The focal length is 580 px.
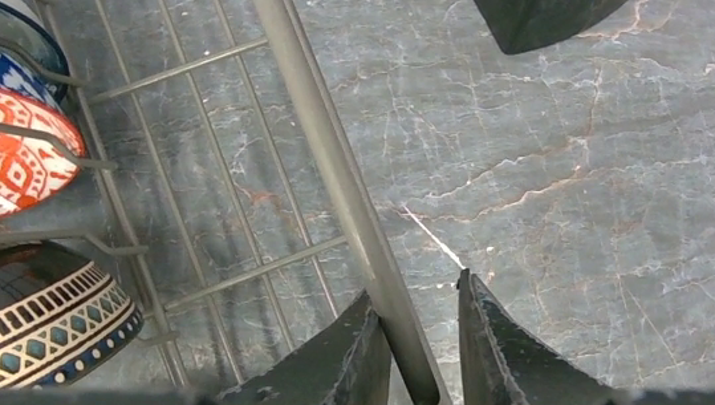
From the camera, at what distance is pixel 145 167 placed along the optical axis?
0.33m

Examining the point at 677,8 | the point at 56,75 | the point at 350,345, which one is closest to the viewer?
the point at 350,345

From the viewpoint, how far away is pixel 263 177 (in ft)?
1.08

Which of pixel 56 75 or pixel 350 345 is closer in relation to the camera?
pixel 350 345

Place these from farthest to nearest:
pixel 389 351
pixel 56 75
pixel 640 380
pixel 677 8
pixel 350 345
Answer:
pixel 677 8
pixel 640 380
pixel 56 75
pixel 389 351
pixel 350 345

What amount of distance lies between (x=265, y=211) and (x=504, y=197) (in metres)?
0.13

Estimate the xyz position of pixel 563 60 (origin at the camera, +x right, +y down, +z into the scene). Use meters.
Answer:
(0.121, -0.083, 0.325)

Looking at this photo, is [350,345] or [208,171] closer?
[350,345]

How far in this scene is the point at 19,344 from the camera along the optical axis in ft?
0.68

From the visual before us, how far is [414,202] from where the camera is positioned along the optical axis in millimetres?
321

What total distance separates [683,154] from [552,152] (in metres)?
0.08

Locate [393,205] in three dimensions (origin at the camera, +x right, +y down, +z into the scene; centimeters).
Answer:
(2.1, 0.2, 32.2)

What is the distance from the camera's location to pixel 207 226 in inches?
12.91

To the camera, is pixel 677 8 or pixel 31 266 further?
pixel 677 8

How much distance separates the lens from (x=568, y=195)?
1.037ft

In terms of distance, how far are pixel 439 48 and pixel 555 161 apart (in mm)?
93

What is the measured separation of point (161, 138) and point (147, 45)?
2.11 inches

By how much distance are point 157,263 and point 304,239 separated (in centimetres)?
8.1

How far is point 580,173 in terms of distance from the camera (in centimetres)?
31.7

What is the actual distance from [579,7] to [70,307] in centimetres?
27.3

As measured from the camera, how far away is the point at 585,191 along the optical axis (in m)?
0.32

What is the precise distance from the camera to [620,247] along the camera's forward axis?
31.1 cm

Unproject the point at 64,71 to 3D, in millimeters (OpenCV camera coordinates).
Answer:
(-134, -60, 287)
